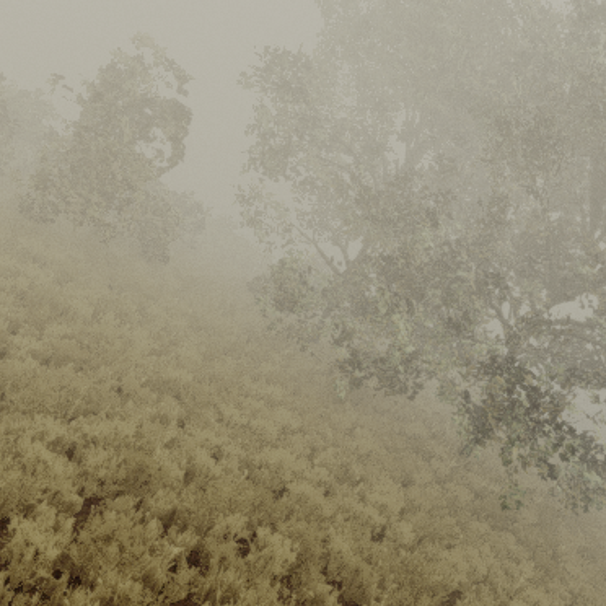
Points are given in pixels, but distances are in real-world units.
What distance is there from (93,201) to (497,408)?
40.0 ft

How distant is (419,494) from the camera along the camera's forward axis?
10084 millimetres

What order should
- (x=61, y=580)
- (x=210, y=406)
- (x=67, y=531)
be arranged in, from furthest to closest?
(x=210, y=406) → (x=67, y=531) → (x=61, y=580)

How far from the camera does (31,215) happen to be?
621 inches

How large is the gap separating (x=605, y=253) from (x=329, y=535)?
9472mm

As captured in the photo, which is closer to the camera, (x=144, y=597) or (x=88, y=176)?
(x=144, y=597)

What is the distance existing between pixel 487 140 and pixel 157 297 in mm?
10201

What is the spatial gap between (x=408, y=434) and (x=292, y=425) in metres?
4.85

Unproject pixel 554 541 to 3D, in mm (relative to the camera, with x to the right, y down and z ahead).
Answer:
(6166, 5817, 12128)

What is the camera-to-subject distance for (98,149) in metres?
15.4

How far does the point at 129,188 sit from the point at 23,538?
40.7 feet

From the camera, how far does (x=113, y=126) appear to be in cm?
1597

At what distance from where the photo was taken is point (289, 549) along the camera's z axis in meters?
6.27

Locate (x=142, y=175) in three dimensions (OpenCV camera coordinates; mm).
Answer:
(-4597, -3778, 15997)

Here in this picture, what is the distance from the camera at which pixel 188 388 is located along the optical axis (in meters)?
9.58

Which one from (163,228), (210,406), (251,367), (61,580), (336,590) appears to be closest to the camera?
(61,580)

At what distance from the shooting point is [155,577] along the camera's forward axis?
5.54 meters

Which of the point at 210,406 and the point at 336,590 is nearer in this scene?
the point at 336,590

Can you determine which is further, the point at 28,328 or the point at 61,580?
the point at 28,328

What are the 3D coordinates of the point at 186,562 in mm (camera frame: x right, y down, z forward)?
(-1177, 2720, 5723)

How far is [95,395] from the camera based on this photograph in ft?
27.6

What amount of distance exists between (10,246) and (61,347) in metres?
5.74
